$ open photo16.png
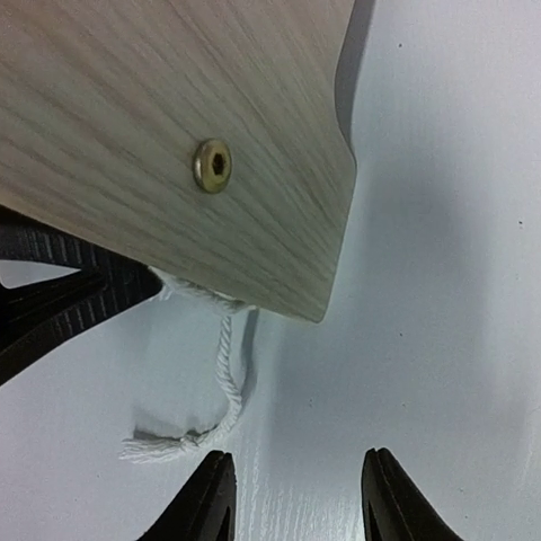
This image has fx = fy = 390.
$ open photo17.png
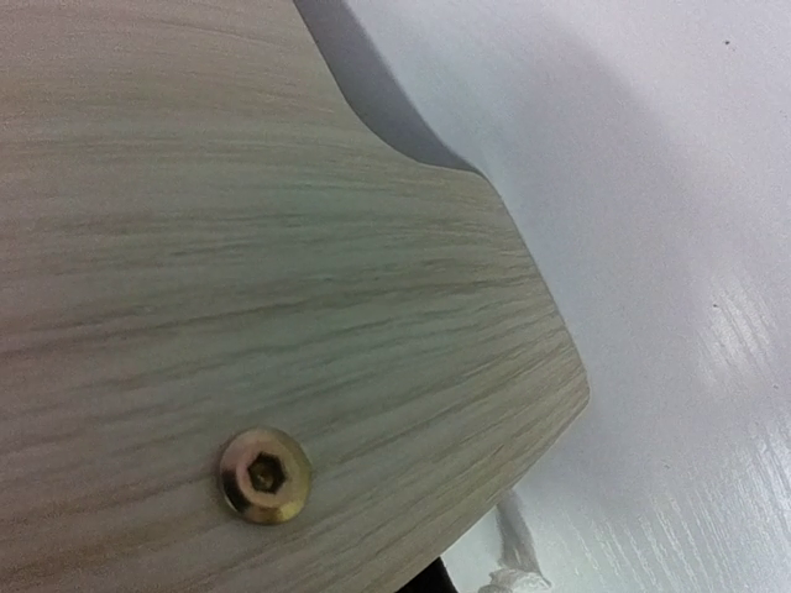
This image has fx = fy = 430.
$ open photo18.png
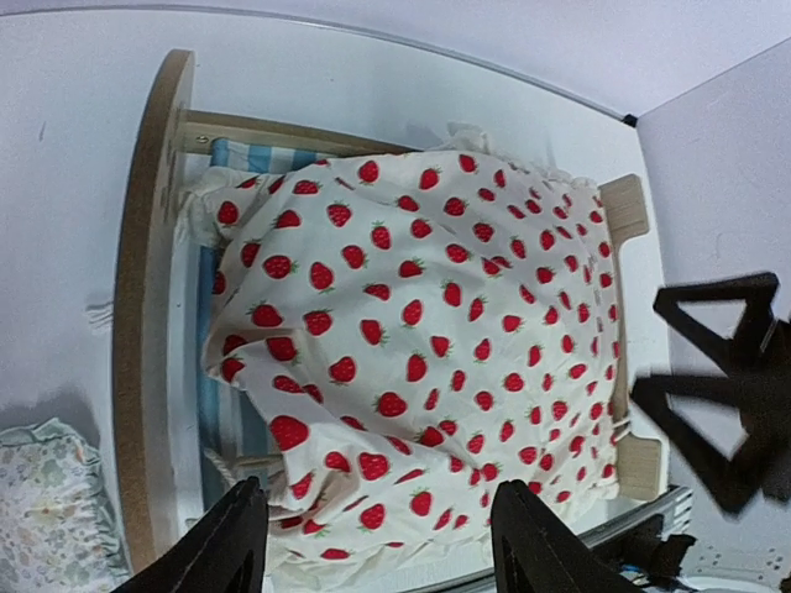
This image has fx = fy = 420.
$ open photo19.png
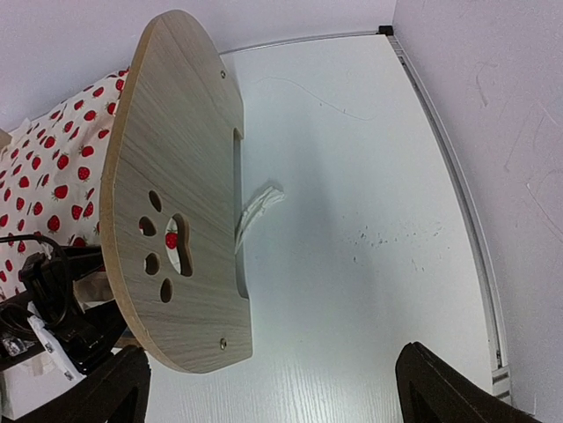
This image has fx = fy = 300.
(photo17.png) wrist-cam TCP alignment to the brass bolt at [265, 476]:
0.6 inches to the left / 1.7 inches up
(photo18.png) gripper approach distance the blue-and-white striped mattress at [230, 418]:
6.4 inches
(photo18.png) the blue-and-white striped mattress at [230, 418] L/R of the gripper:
left
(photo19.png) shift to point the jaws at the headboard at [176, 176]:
3.1 inches to the left / 0.4 inches up
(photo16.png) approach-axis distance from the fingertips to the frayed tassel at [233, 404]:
2.5 inches
